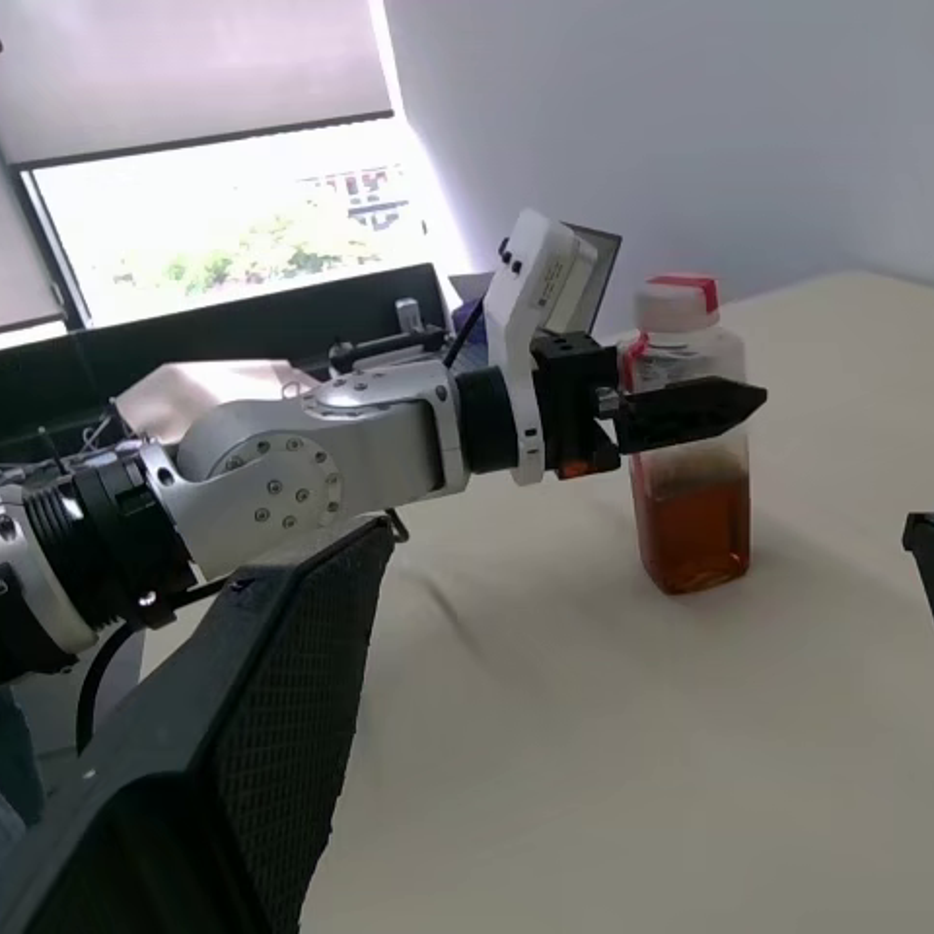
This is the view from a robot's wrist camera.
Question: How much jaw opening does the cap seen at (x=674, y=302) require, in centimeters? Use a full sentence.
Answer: In reality, the cap seen at (x=674, y=302) is 3.7cm wide.

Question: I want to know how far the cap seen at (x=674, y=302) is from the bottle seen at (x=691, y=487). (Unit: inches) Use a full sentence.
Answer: distance from the cap seen at (x=674, y=302) to the bottle seen at (x=691, y=487) is roughly 3.6in

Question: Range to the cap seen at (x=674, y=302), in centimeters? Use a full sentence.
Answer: Relative to the camera, the cap seen at (x=674, y=302) sits at a depth of 35.1cm.

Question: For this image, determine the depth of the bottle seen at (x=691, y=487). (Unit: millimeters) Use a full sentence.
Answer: The estimated depth of the bottle seen at (x=691, y=487) from the camera is 380mm.

